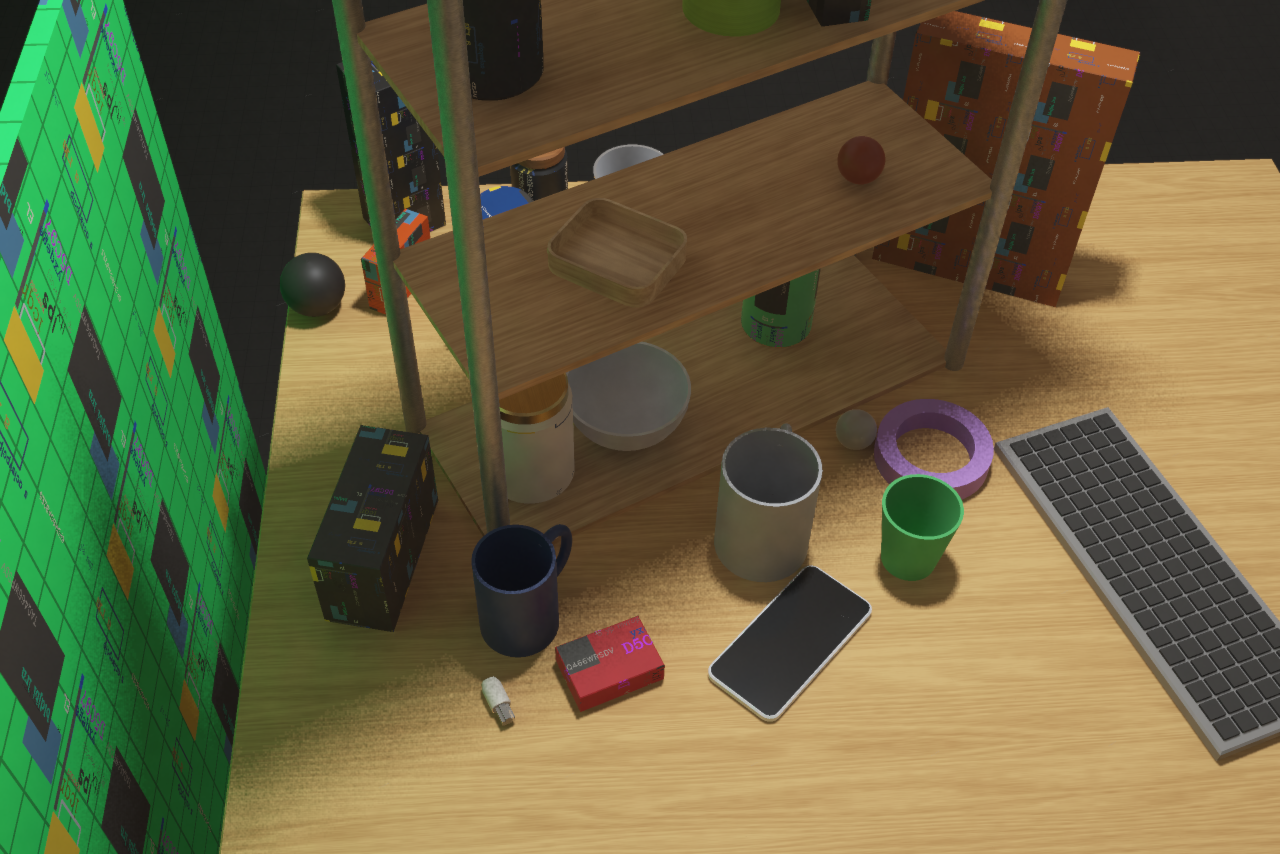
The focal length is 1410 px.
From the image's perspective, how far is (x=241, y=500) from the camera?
1860mm

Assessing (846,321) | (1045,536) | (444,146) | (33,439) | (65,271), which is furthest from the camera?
(846,321)

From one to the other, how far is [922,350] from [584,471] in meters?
0.38

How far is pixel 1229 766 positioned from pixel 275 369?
1.75 metres

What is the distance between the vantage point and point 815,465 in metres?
1.23

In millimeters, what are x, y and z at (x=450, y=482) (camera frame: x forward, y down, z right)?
(1343, 53, -181)

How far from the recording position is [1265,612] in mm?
1248

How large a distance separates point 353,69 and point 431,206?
49.7cm

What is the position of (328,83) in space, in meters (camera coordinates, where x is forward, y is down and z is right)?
(2.985, -0.728, -0.660)

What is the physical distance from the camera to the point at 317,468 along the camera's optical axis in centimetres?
135.5

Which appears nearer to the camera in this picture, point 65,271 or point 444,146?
point 444,146

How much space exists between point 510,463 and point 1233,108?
7.560ft

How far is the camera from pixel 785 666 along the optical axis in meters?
1.21

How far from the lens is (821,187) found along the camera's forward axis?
50.20 inches

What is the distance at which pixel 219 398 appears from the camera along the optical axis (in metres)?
1.76

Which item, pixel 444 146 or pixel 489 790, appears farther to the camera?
pixel 489 790

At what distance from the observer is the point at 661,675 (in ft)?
3.96

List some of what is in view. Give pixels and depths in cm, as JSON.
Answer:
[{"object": "bowl", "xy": [630, 397], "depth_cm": 140.3}]
